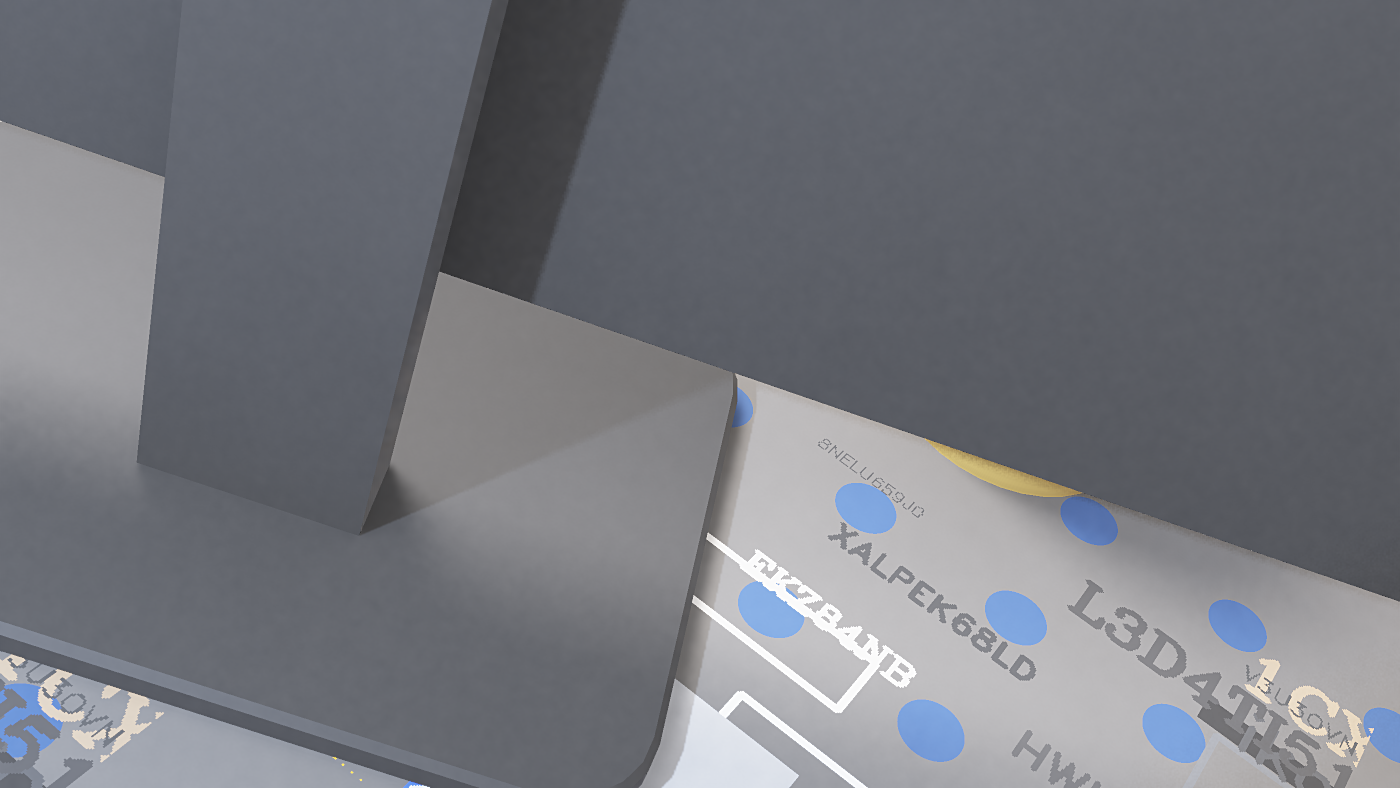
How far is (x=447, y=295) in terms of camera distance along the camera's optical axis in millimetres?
478

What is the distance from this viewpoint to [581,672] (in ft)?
1.330

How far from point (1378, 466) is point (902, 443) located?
0.509 ft

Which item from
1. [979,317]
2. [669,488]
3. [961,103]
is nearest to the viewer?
[961,103]

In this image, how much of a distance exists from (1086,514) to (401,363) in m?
0.229

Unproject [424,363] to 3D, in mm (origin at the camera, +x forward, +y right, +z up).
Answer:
(458, -73, 8)

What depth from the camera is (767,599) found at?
1.478ft

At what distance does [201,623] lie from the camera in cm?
38.4

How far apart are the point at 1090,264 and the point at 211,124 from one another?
0.587 ft

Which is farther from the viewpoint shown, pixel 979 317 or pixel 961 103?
pixel 979 317

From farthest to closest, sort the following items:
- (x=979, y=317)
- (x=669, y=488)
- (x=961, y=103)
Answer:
1. (x=669, y=488)
2. (x=979, y=317)
3. (x=961, y=103)

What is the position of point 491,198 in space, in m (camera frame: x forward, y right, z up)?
(0.371, -0.045, 0.042)

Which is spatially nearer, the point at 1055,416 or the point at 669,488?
the point at 1055,416

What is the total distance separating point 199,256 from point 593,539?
0.125 meters

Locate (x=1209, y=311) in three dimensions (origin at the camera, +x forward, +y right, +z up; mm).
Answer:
(359, 106, 17)

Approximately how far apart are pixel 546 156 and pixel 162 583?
0.430ft

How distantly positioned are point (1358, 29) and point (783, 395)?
22.6cm

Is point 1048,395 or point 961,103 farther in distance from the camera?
point 1048,395

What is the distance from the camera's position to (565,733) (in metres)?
0.393

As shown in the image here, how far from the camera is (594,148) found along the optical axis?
0.358 metres

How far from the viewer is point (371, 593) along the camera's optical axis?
403mm

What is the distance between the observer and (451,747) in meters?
0.382

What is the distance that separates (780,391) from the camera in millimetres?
506
